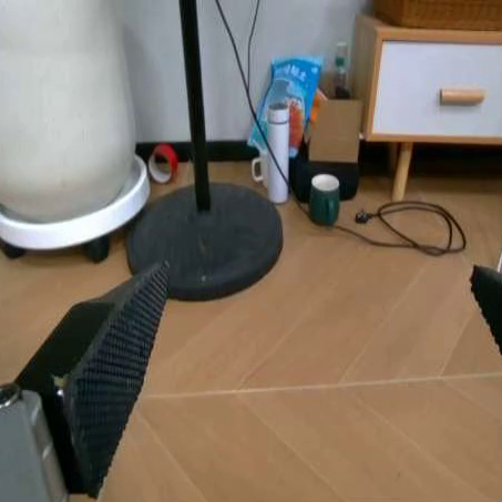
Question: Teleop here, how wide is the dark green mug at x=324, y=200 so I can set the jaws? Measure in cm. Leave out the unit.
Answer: 8.6

